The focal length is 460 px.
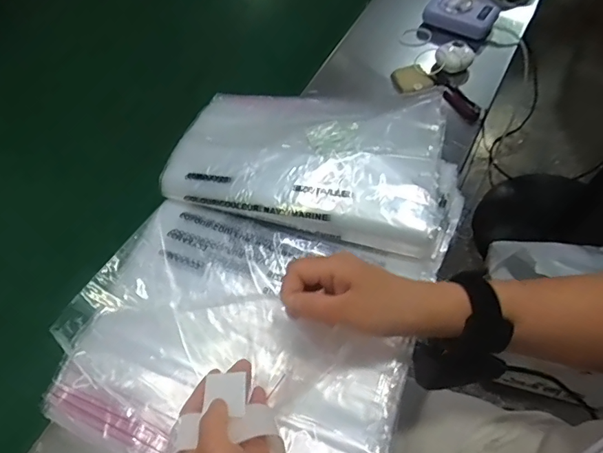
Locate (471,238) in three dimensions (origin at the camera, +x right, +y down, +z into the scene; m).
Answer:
(0.459, 0.036, 1.329)

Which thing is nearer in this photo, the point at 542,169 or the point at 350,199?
the point at 350,199

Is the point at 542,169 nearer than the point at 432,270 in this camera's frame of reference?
No

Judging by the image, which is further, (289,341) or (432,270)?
(432,270)

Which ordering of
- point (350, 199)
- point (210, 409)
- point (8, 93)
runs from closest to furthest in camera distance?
1. point (210, 409)
2. point (350, 199)
3. point (8, 93)

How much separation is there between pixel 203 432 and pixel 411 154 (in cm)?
33.0

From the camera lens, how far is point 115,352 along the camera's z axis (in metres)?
0.406

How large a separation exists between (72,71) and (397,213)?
3.768ft

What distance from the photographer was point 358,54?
0.798m

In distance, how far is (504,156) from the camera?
4.836 ft

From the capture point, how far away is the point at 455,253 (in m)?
1.315

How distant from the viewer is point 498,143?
147.9 cm

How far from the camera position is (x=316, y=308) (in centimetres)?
35.1

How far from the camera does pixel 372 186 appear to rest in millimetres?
463

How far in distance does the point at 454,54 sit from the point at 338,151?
12.20 inches

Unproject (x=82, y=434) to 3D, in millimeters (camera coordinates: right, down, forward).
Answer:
(-188, 179, 369)

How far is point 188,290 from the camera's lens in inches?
17.52

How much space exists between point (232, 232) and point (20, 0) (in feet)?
3.689

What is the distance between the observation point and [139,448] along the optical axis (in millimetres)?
365

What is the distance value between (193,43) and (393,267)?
0.874 metres

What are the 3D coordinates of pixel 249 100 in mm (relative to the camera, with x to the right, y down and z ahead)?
(-66, -157, 580)

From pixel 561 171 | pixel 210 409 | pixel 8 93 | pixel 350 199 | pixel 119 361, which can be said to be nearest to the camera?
pixel 210 409

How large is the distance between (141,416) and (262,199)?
0.771ft
